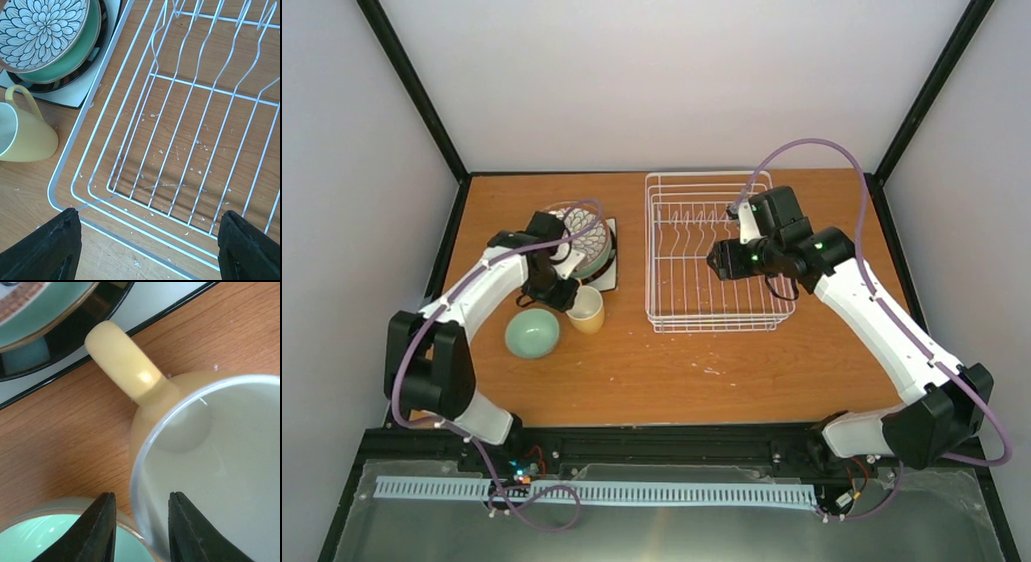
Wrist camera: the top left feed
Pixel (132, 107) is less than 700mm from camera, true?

yes

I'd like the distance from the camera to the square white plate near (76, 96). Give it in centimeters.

Its depth is about 38.6cm.

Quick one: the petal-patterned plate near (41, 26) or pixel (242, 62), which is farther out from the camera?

The petal-patterned plate near (41, 26) is further away.

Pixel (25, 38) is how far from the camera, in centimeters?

About 41.5cm from the camera.

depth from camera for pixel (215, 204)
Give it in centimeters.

Estimated at 30.6cm.

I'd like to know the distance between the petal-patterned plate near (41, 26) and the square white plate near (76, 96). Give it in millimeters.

It's about 148mm.

